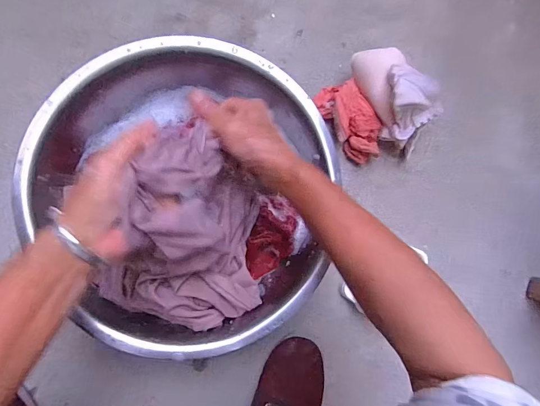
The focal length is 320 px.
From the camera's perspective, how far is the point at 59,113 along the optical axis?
36.4 cm

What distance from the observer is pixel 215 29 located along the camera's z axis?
50.6 cm

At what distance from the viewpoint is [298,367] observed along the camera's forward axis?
0.448 meters

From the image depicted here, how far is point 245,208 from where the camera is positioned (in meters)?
0.409

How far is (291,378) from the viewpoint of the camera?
1.459 feet

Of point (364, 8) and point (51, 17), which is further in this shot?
point (364, 8)

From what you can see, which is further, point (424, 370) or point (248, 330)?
point (248, 330)

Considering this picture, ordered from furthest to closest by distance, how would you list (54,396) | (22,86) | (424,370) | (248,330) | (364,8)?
(364,8) > (22,86) > (54,396) > (248,330) > (424,370)

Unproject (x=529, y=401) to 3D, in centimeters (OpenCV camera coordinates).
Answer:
(15.8, 12.1, 19.8)

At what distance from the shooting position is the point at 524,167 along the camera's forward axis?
516 millimetres

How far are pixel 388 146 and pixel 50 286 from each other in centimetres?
47.3

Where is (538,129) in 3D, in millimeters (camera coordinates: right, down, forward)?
(440, -120, 532)

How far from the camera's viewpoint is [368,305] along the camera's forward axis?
10.90 inches

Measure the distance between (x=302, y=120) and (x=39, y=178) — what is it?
31.7 centimetres

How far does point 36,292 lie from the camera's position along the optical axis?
0.231 metres

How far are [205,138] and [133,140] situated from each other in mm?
70

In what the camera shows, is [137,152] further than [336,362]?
No

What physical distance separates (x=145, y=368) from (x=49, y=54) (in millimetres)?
487

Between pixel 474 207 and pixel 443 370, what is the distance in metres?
0.365

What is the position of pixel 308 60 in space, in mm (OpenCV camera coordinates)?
(62, -231, 525)

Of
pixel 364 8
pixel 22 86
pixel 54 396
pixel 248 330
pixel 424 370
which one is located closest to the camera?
pixel 424 370

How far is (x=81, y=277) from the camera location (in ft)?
0.819

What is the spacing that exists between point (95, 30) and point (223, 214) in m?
0.362
